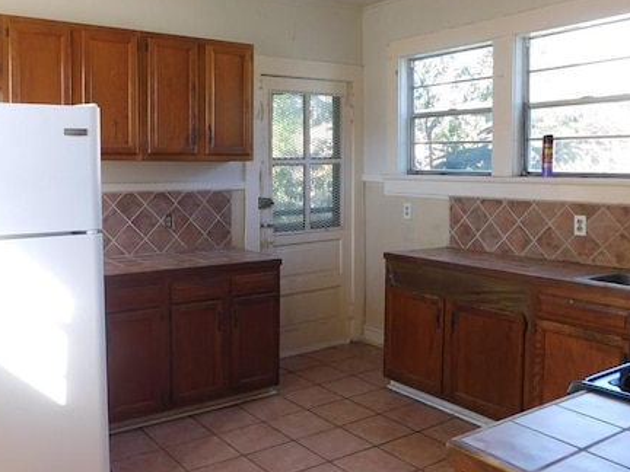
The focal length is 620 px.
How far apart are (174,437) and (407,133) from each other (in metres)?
2.61

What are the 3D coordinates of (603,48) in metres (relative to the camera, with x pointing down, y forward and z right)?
(-1.02, 3.37, 1.55)

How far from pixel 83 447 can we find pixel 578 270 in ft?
8.06

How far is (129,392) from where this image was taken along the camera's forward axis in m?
3.29

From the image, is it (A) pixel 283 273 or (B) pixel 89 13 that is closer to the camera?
(B) pixel 89 13

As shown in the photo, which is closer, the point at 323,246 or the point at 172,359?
the point at 172,359

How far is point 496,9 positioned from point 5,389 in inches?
132

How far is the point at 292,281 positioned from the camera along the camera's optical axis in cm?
457

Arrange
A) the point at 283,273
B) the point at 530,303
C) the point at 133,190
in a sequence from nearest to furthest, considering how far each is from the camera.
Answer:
the point at 530,303, the point at 133,190, the point at 283,273

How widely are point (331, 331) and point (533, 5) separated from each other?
2.69 metres

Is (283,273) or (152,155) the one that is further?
(283,273)

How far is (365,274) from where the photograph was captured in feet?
16.2

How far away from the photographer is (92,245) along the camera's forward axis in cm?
243

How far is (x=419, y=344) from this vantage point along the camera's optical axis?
12.1 ft

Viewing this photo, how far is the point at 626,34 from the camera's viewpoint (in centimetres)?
325

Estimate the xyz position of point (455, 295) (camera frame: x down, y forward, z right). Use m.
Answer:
(0.32, 3.45, 0.76)

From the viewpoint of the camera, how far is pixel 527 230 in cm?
367

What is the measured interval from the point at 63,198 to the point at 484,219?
255 cm

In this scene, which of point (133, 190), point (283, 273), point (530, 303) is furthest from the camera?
point (283, 273)

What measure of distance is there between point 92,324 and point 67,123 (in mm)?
794

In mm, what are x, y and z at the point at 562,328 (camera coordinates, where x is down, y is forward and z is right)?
(421, 2950, 1134)

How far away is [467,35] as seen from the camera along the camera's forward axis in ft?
13.0

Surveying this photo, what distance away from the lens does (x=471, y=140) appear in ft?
13.5
